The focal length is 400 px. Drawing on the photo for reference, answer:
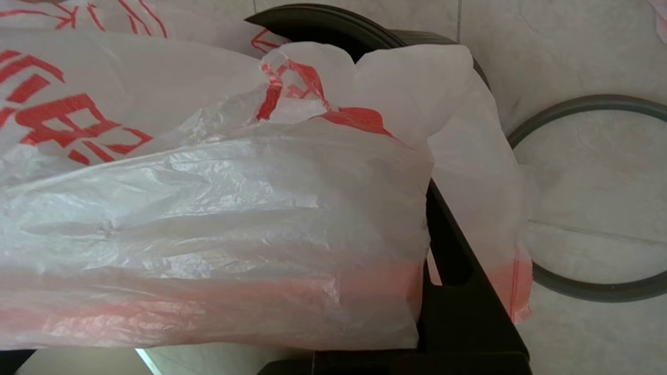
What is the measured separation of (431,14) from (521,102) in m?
0.144

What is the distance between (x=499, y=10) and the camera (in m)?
0.400

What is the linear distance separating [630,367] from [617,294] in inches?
4.50

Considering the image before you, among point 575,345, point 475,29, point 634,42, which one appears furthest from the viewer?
point 575,345

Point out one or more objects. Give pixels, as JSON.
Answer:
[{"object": "bag", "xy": [178, 201]}]

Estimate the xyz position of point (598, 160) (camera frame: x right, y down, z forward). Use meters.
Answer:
(0.293, -0.030, 0.411)

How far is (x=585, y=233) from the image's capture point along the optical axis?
0.447 metres

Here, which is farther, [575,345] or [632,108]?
[575,345]

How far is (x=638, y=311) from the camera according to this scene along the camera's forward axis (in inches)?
17.68

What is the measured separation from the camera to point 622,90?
0.374 meters

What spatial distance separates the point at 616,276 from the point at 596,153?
0.158 m

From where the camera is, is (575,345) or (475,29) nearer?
(475,29)

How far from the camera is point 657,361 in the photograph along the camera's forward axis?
460 millimetres

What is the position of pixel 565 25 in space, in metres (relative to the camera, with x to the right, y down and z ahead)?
(0.235, -0.164, 0.376)

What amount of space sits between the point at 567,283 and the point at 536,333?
0.097 metres

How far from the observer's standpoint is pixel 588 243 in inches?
17.72

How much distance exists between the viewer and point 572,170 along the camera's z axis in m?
0.428

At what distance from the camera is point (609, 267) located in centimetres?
44.8
